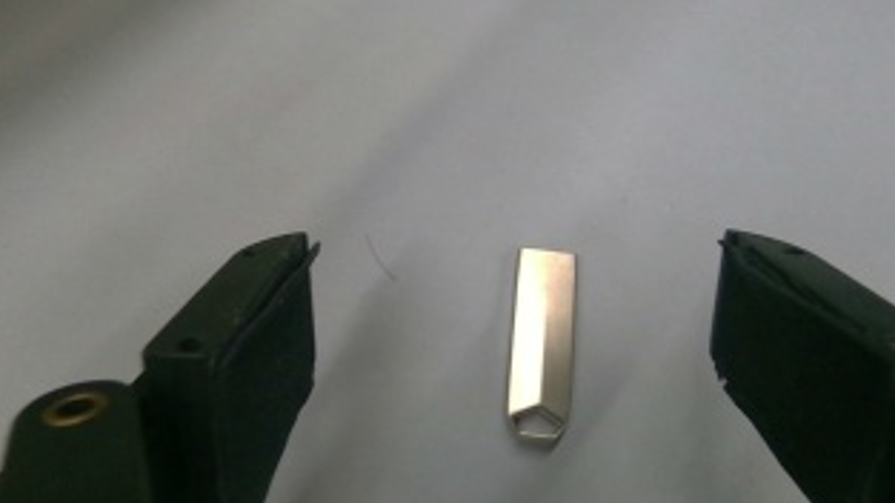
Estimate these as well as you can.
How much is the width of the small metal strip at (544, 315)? That'd be about 1.2cm.
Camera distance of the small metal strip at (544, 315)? The depth is 12.4cm.
